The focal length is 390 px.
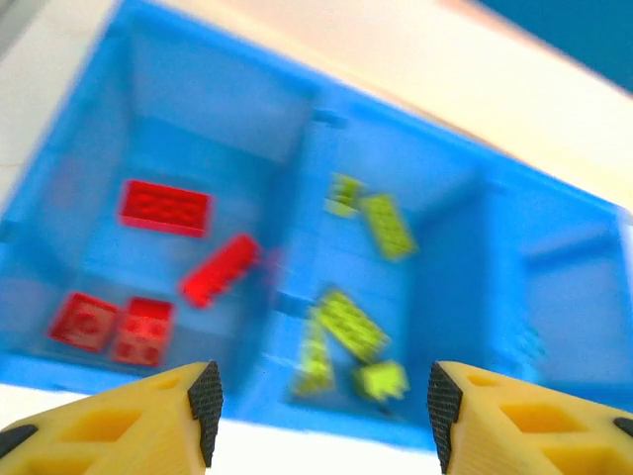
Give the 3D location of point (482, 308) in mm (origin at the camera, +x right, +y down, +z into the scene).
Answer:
(120, 52, 280)

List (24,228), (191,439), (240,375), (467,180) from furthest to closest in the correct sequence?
(467,180)
(240,375)
(24,228)
(191,439)

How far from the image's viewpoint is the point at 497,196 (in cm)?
31.1

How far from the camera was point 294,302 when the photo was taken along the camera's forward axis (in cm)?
22.0

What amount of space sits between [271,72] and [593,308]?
13.91 inches

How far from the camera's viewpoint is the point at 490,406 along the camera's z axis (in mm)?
68

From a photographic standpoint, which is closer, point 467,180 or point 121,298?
point 121,298

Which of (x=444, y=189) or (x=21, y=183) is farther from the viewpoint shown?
(x=444, y=189)

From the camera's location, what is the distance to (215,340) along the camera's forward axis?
0.299m

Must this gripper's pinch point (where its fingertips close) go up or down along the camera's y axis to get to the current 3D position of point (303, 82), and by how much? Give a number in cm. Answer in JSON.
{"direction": "up", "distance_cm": 14.5}

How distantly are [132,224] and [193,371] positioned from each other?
0.242 metres

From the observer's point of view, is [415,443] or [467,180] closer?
[415,443]

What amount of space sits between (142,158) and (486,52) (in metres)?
0.361

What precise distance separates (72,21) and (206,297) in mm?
288

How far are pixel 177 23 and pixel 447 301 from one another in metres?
0.285

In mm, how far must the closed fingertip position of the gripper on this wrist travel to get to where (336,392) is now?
245

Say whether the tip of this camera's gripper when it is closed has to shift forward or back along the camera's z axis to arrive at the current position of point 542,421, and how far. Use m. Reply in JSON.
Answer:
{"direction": "back", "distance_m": 0.023}

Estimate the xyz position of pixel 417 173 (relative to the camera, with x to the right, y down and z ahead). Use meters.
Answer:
(0.091, -0.057, 0.350)

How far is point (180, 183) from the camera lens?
331mm

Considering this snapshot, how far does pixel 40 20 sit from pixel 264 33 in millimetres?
215

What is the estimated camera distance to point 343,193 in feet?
1.200

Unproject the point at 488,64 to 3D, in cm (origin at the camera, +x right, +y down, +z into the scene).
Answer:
(18.7, -18.8, 42.2)

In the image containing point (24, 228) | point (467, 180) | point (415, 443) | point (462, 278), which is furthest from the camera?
point (467, 180)

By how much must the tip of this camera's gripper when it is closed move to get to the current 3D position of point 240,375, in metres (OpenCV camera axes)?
(-0.050, 0.053, 0.152)

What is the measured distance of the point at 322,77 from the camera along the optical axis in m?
0.283

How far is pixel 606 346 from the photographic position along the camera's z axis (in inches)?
13.30

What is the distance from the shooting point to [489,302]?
27.7 cm
